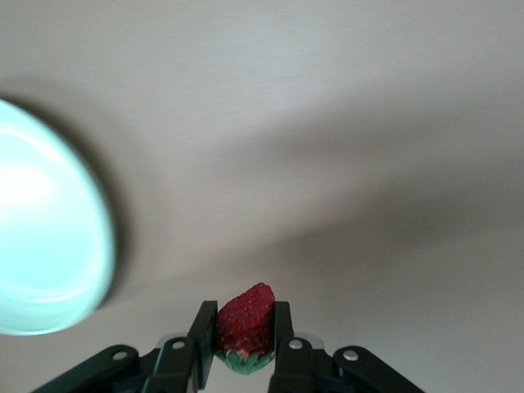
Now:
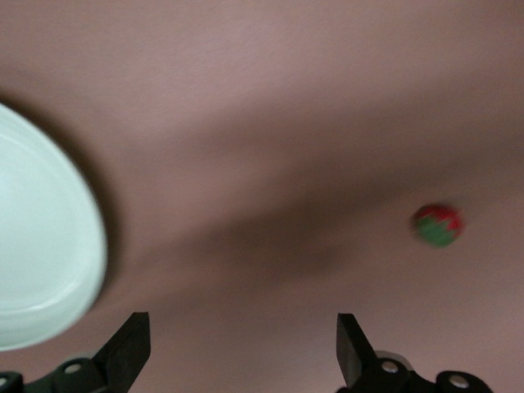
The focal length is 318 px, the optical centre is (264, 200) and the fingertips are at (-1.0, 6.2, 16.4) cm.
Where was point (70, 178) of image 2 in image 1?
[81, 178]
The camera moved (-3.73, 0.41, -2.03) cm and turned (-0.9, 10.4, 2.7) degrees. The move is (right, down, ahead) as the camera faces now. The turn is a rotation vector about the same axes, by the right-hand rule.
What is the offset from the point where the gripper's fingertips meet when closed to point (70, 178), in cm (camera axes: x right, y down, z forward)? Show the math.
Match in image 1: (81, 178)
Lens distortion: small
Corrected for the turn = (81, 178) rotated by (0.9, -10.4, -2.7) degrees = (-7, 181)
Parallax in x = -7 − 70 = -77 px
Pixels from centre = -7 − 264 = -271 px
Depth = (focal length × move right − pixels from centre × move ahead) ÷ parallax = (318 × (-3.73) − (-271) × (-2.03)) ÷ (-77) = (-1186.14 − 550.13) ÷ (-77) = -1736.27 ÷ (-77) = 22.5 cm
Right of the camera = (x − centre x) × depth ÷ focal length = (70 − 264) × 22.5 ÷ 318 = -13.7 cm
Down from the camera = (y − centre y) × depth ÷ focal length = (178 − 200) × 22.5 ÷ 318 = -1.6 cm
Offset = (right, down, depth) − fingertips = (-13.7, -1.6, 22.5) − (-1.0, 6.2, 16.4) = (-12.7, -7.8, 6.1) cm
Is that point where the fingertips would close? no
